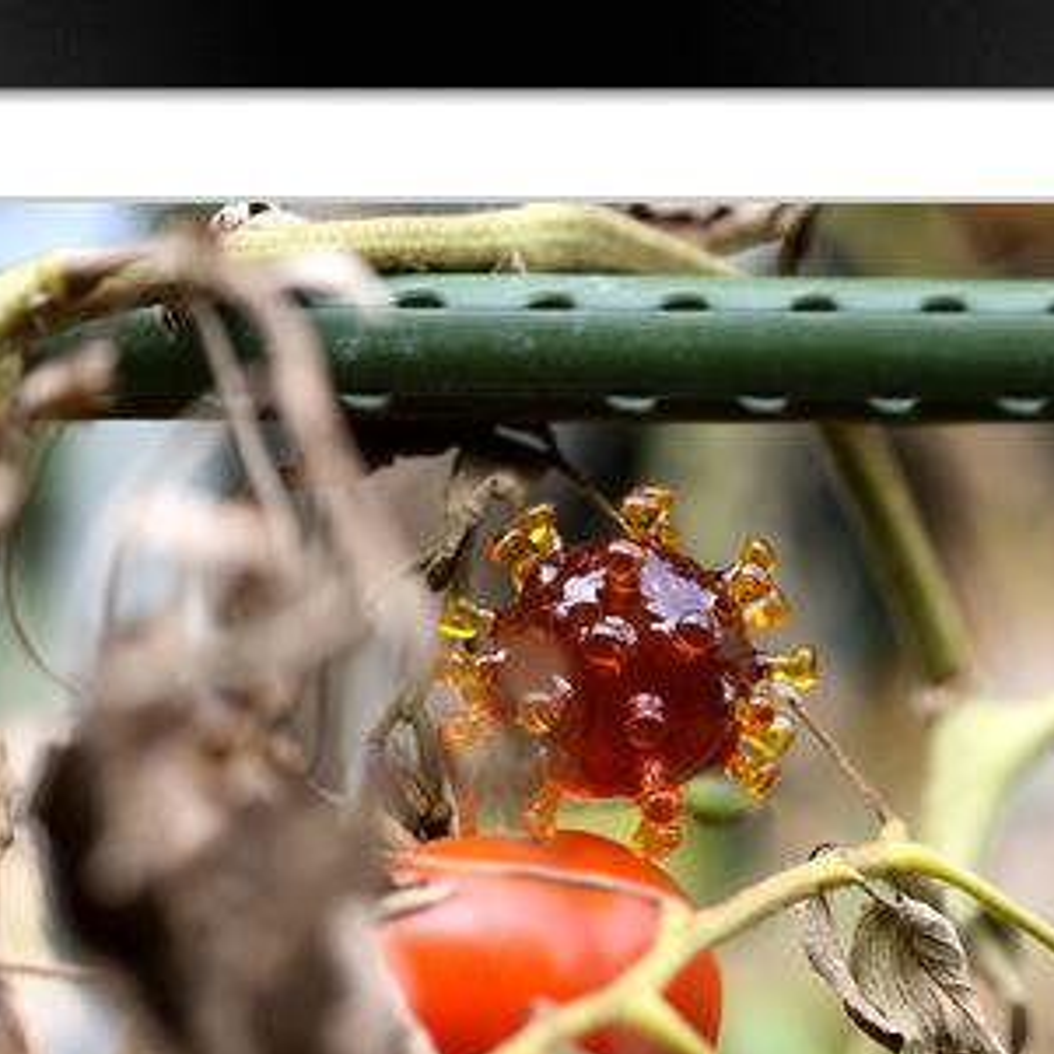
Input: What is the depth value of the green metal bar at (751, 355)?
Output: 20.5 in.
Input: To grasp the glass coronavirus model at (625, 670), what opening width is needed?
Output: 1.8 in.
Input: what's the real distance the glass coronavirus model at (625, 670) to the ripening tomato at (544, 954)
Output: 1.9 in.
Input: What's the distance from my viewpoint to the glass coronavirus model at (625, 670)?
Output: 20.5 in.
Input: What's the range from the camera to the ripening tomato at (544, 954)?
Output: 19.2 in.
